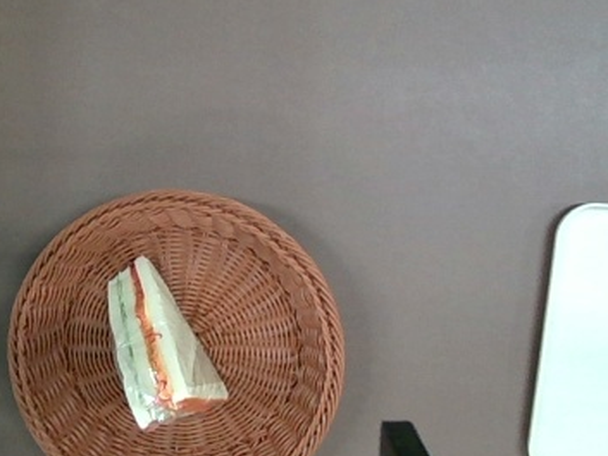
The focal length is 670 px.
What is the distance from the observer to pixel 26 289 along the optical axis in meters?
0.563

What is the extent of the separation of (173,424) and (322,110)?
1.054 ft

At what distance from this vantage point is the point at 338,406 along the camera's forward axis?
63.9 cm

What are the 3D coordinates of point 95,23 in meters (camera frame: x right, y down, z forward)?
(-0.189, -0.185, 0.590)

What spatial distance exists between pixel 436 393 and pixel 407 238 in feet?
0.493

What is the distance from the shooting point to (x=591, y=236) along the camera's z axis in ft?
2.033

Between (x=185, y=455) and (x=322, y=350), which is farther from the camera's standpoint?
(x=185, y=455)

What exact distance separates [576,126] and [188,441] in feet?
1.504

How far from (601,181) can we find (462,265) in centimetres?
14.6

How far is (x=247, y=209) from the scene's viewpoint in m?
0.556

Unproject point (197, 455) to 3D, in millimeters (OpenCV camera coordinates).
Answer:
(-100, 212, 624)

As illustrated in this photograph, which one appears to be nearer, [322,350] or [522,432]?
[322,350]

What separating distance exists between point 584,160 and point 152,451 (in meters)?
0.480

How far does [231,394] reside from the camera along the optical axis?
2.038ft

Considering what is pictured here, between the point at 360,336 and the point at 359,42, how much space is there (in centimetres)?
27.0

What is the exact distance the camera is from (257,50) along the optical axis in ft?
1.956

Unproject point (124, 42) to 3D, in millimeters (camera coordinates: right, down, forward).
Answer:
(-162, -168, 593)

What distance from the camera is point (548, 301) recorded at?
627 millimetres

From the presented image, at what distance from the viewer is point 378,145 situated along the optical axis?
609mm

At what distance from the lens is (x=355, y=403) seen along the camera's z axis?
0.639m
